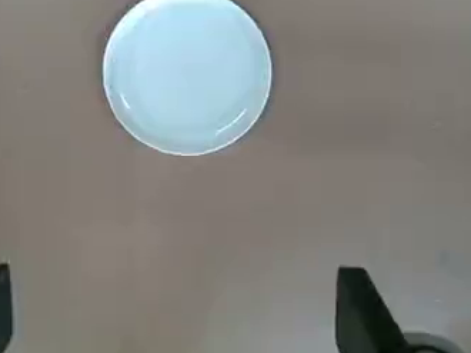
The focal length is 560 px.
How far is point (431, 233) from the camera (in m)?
0.68
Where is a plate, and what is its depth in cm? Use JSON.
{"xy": [186, 59], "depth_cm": 61.6}
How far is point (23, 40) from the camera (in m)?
0.62
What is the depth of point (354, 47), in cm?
62.8
